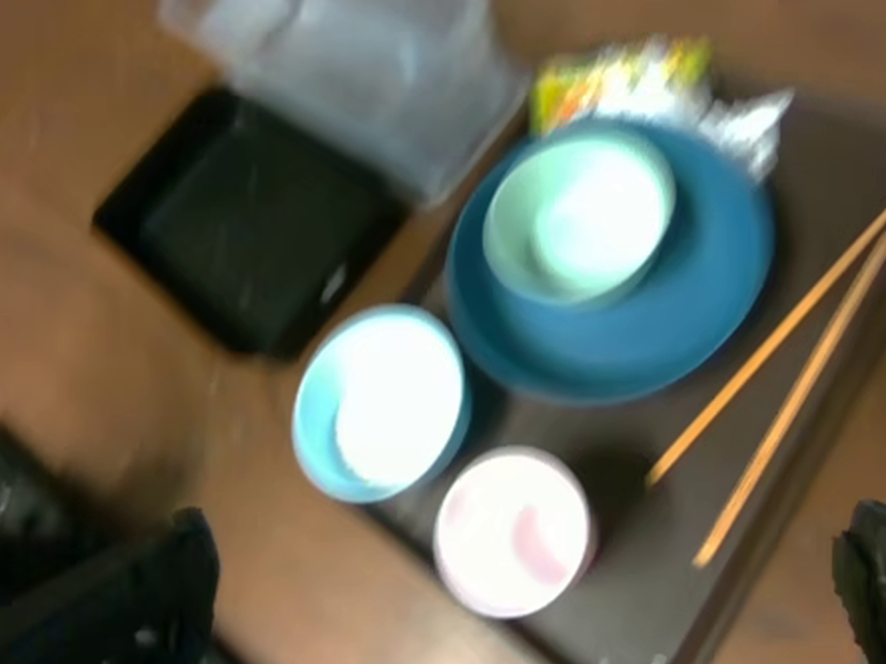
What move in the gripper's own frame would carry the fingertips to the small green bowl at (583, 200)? right 4.5 cm; down 4.1 cm; forward 38.8 cm
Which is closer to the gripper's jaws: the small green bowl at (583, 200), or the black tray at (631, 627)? the black tray
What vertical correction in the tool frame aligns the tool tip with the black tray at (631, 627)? down 23.7 cm
